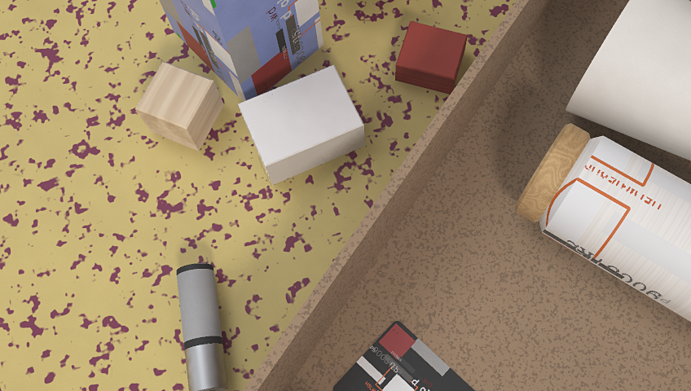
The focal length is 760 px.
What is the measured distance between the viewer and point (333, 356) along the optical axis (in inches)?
16.61

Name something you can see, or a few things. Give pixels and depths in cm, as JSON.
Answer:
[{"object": "jar", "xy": [615, 213], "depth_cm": 38.2}, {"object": "block", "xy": [430, 57], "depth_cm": 46.3}, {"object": "cube", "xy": [180, 105], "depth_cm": 44.4}]

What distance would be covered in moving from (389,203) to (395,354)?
9.4cm

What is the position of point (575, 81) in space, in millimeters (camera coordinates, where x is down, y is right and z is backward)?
(-72, 144, -474)

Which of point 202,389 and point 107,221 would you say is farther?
point 107,221

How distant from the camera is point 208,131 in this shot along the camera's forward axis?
0.472 metres

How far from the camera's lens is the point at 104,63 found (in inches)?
19.53

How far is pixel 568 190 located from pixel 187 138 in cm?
22.2

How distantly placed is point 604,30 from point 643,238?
16.6cm

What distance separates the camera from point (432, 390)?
0.413m

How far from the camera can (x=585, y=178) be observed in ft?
1.267

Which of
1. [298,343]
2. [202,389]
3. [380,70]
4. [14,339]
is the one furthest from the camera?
[380,70]

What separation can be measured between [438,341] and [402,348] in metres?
0.020

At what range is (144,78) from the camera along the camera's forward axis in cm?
49.1

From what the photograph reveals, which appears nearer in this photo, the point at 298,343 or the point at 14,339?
the point at 298,343

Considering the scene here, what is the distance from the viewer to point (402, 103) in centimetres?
47.7

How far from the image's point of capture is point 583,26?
48.7 cm

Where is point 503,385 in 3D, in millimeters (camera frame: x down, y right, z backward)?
(104, 86, -413)
